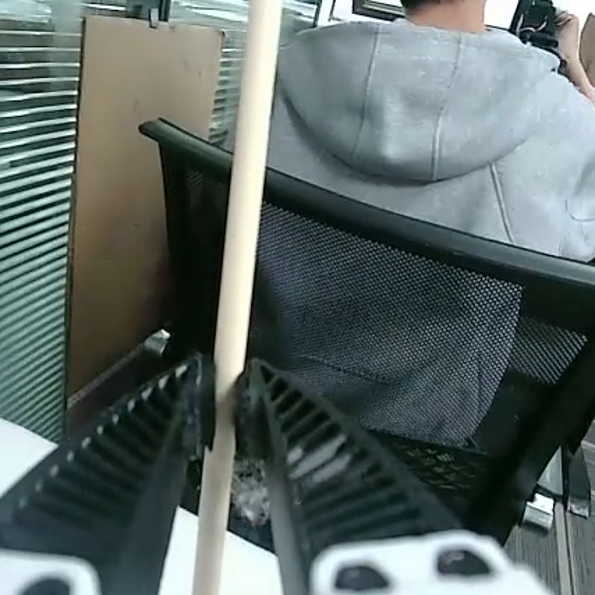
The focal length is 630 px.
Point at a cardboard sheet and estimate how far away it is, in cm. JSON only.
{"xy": [145, 73], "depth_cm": 109.9}
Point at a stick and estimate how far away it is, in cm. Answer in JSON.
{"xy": [264, 31], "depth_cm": 13.4}
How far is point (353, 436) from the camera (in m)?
0.107
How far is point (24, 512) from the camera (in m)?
0.087
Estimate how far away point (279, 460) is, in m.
0.102
